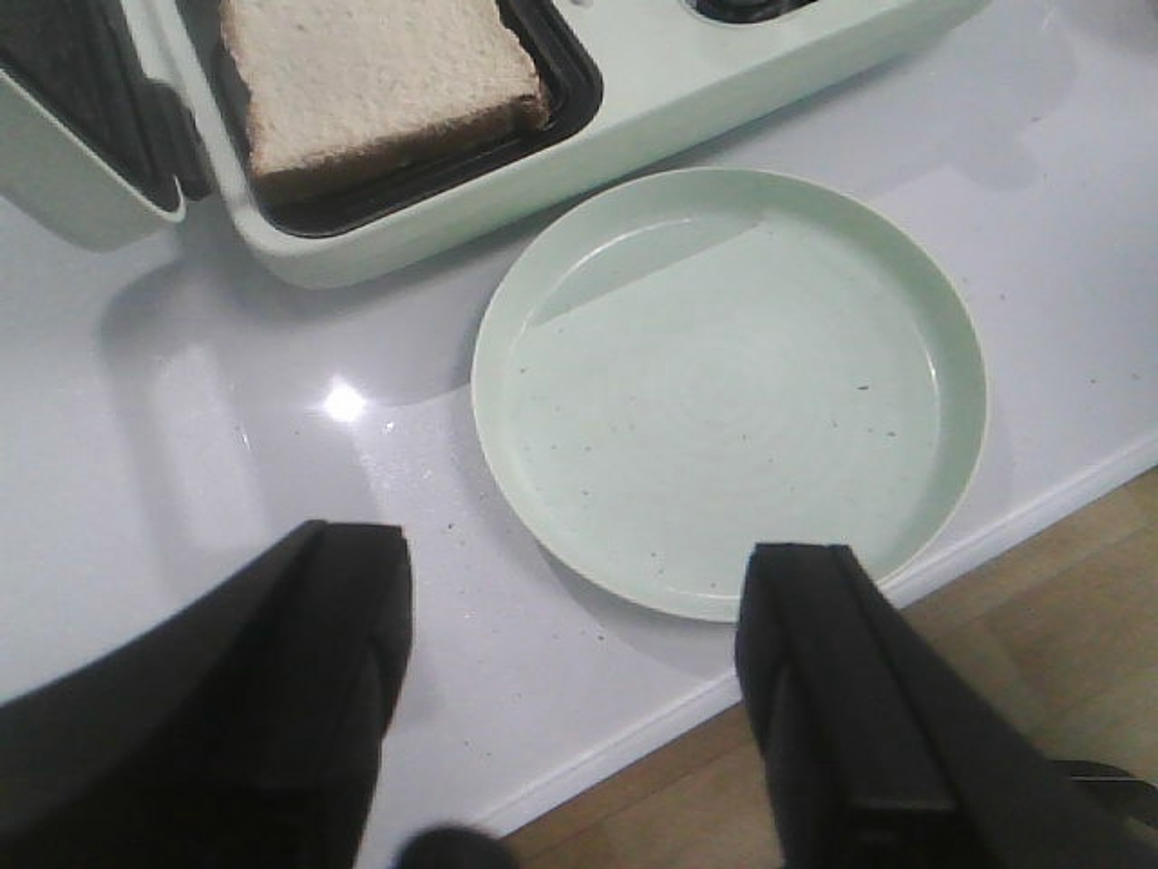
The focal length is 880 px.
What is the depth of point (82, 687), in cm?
7.4
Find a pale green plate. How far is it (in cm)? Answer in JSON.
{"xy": [730, 390], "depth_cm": 34.0}
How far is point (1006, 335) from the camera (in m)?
0.347
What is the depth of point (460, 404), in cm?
35.1
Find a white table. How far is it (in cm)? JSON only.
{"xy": [216, 471], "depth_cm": 34.9}
